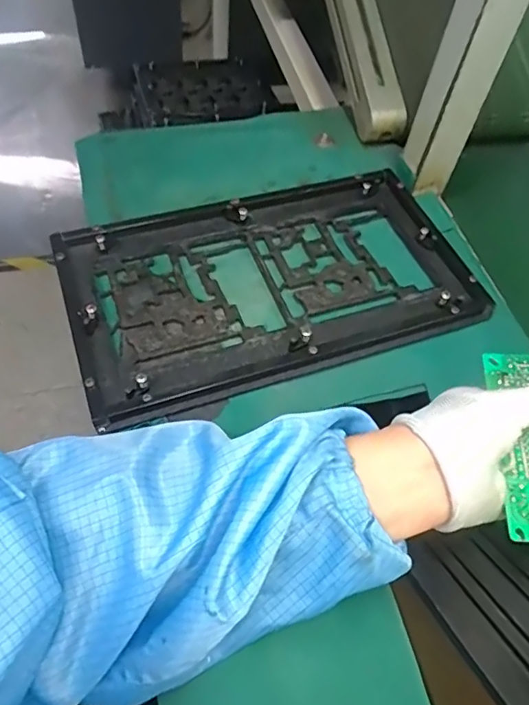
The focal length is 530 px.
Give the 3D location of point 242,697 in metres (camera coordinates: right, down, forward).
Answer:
(-0.012, 0.189, 0.291)

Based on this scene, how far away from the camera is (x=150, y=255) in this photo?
18.53 inches

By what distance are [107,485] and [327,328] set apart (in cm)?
22.5

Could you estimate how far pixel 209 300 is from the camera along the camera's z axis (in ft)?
1.470

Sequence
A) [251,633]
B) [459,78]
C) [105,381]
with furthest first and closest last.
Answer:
1. [459,78]
2. [105,381]
3. [251,633]

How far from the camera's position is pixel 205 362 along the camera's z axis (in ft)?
1.343

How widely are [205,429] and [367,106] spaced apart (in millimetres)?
432

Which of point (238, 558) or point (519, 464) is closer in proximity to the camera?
point (238, 558)

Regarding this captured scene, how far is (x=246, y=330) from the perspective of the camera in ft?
1.417

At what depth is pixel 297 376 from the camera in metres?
0.409

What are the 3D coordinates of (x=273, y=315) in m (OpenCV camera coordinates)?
(0.008, -0.031, 0.445)

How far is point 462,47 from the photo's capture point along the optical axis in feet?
1.423

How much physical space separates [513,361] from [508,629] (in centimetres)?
16.6

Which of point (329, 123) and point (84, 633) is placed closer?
point (84, 633)

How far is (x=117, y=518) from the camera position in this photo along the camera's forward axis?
27.8cm

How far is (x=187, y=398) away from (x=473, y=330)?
251 millimetres

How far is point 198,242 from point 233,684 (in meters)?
0.345

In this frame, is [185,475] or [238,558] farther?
[185,475]

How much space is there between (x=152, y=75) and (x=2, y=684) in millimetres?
1208

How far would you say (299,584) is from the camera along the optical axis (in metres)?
0.282

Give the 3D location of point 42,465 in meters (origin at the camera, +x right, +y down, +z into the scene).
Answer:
(-0.126, 0.064, 0.299)

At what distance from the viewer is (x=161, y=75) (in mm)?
1142

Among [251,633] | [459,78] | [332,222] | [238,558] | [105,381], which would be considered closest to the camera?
[238,558]
